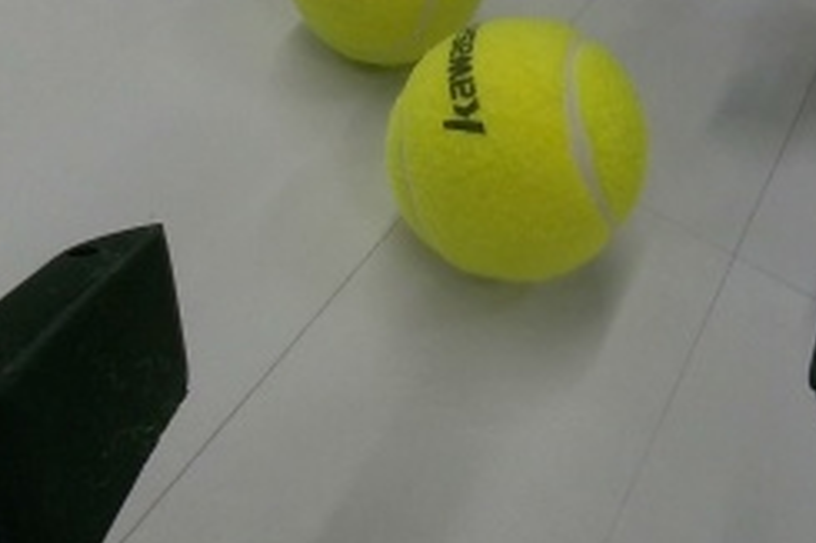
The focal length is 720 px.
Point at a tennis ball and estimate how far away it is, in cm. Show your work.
Pixel: (517, 131)
Opposite edges: (388, 151), (647, 151)
Apparent size = 647 - 388 = 259 px
Physical size ≈ 6.2 cm
Depth = focal length · physical size / apparent size = 720 · 6.2 / 259 = 17.2 cm
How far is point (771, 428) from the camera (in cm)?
19.7
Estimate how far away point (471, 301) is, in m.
0.20
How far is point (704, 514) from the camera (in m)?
0.18
